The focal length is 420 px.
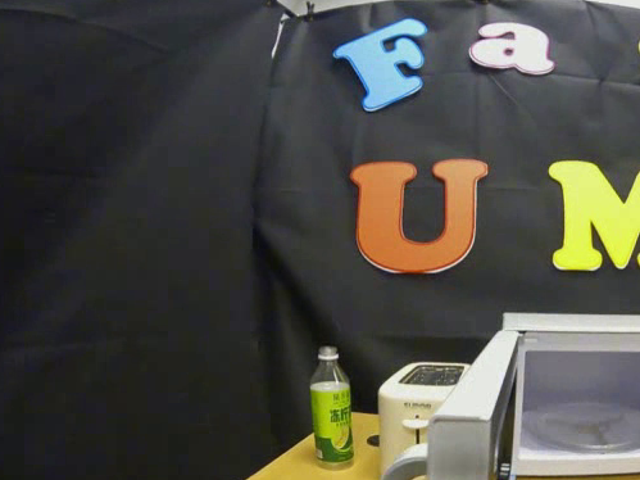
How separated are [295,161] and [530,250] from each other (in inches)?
22.92

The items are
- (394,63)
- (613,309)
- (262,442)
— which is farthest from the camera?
(394,63)

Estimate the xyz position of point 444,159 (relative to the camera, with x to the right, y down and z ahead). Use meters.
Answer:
(0.268, -0.214, 0.892)

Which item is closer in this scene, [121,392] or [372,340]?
[121,392]

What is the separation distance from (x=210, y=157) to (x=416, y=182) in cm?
46.7

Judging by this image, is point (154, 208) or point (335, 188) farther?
point (335, 188)

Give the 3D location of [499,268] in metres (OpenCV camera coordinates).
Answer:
(0.370, 0.061, 0.793)

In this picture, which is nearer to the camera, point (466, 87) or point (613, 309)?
point (613, 309)

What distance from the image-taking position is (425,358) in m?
0.810

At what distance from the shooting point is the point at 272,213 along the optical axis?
0.956m

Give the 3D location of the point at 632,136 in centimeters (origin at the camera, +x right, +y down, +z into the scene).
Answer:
(68.4, -32.6, 73.5)

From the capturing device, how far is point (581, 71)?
0.812 metres

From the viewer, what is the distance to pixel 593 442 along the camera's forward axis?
1.320 ft

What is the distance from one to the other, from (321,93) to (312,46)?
0.214 meters

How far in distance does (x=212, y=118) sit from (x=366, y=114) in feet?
1.219

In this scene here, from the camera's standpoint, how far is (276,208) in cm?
95.7

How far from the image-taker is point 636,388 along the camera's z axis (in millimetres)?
469

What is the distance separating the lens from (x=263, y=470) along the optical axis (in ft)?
1.702

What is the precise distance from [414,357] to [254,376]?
0.374 meters

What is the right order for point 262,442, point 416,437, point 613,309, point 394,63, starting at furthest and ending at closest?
point 394,63 > point 262,442 > point 613,309 > point 416,437

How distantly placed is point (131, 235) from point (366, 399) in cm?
63.5

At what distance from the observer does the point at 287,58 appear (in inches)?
42.05

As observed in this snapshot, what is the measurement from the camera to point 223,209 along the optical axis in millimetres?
912
